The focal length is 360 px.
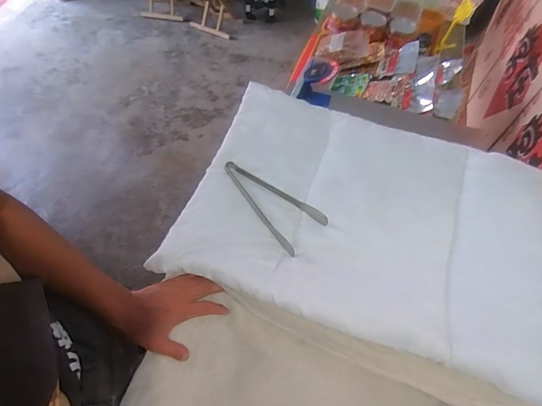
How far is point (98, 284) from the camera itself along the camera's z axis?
0.542 metres

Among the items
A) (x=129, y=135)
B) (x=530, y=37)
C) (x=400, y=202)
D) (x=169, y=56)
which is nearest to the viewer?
(x=400, y=202)

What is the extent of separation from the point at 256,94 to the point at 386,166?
0.347m

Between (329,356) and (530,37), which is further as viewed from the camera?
(530,37)

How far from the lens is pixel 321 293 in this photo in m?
0.604

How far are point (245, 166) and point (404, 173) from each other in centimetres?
33.9

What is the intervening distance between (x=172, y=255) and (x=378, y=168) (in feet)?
1.500

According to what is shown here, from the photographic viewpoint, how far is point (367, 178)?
0.757 meters

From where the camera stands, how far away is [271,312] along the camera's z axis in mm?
629

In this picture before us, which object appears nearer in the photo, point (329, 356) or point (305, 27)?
point (329, 356)

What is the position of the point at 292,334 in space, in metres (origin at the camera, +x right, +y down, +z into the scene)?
(0.038, 0.226, 0.615)

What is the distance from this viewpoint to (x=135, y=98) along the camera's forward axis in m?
2.296

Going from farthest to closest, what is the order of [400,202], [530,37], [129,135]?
1. [129,135]
2. [530,37]
3. [400,202]

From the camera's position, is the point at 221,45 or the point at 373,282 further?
the point at 221,45

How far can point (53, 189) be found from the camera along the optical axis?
1.854 m

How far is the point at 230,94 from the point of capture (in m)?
2.357

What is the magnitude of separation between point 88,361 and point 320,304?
34.2 cm

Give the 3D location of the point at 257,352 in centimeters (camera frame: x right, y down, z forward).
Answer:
(-2.3, 25.1, 60.2)

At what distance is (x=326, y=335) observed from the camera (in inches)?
24.04

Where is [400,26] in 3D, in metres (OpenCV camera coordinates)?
(0.491, -0.668, 1.356)

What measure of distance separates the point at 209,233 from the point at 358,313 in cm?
29.6

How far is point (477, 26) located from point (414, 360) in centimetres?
243.1

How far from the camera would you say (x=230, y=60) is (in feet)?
8.228
